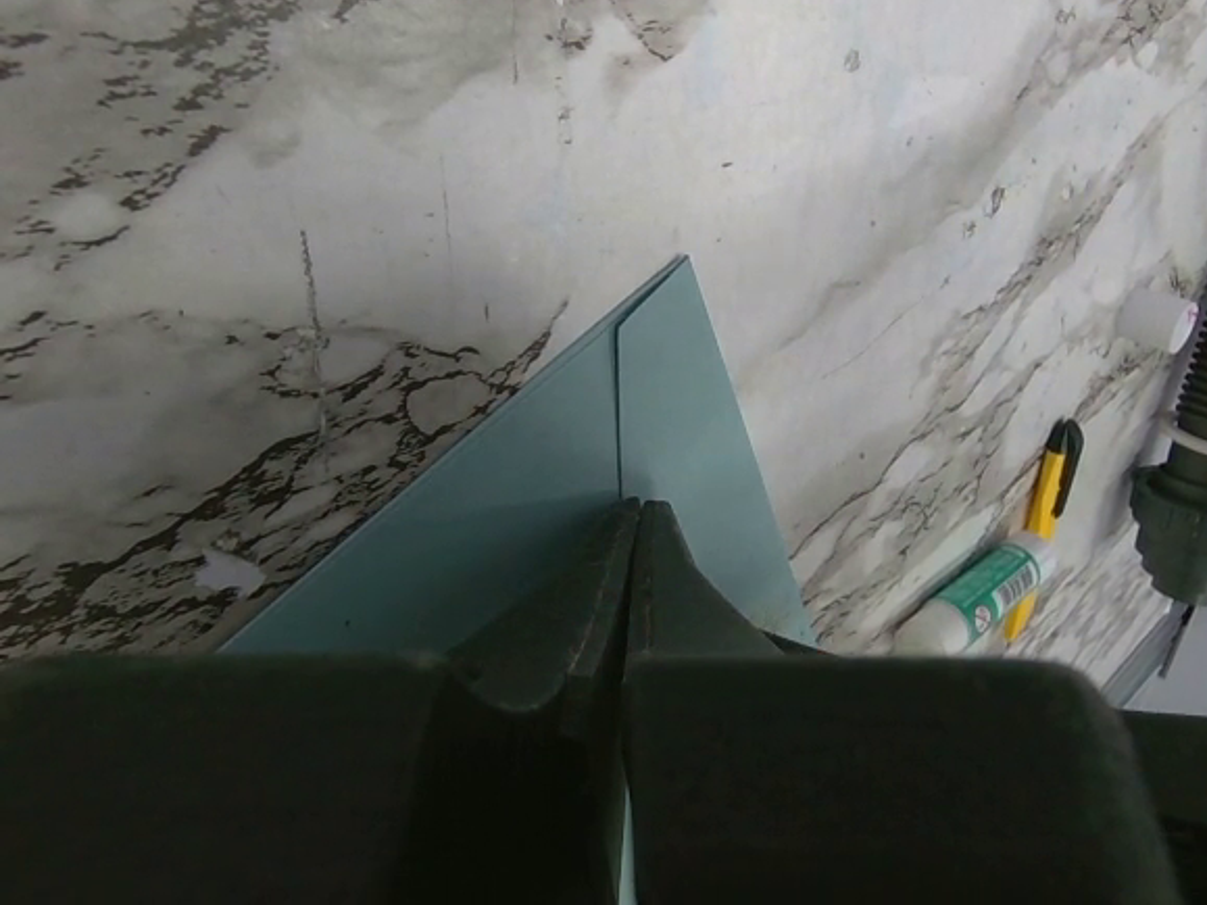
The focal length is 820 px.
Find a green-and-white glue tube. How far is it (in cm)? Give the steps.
Position in the image: (1012, 570)
Endpoints: (955, 577), (996, 624)
Size in the image = √((996 - 955)² + (624 - 577)²) = 62 px
Real size ≈ 2.0 cm
Distance from the camera = focal length × real size / size in the image = 820 × 2.0 / 62 = 26.5 cm
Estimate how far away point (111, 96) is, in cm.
7.8
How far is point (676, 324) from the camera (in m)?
0.142
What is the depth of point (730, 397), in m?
0.160
